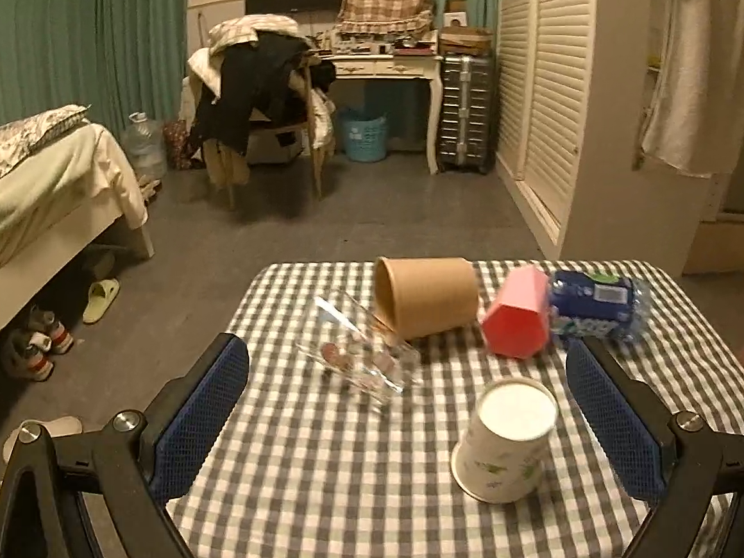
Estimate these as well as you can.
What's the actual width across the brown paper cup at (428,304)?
7.6 cm.

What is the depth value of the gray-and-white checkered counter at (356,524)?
21.4 cm.

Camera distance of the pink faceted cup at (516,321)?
35.1 cm.

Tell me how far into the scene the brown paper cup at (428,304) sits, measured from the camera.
35.6 cm.

